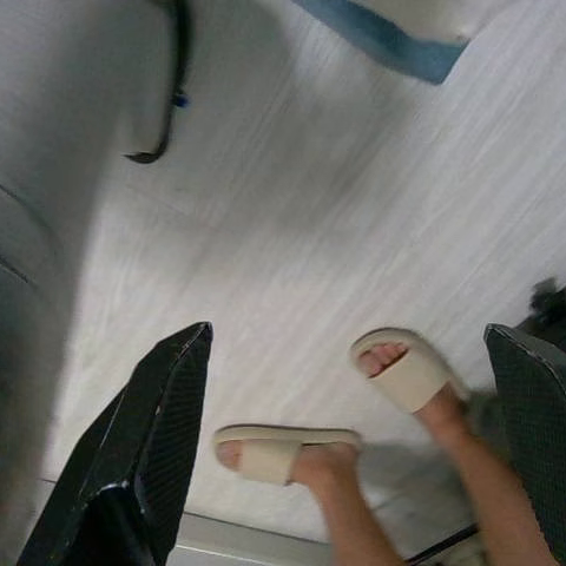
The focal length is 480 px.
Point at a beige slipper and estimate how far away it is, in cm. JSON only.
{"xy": [270, 448], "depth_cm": 73.9}
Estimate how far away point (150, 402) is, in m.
0.078
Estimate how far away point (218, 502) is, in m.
0.827
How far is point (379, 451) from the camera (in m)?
0.799
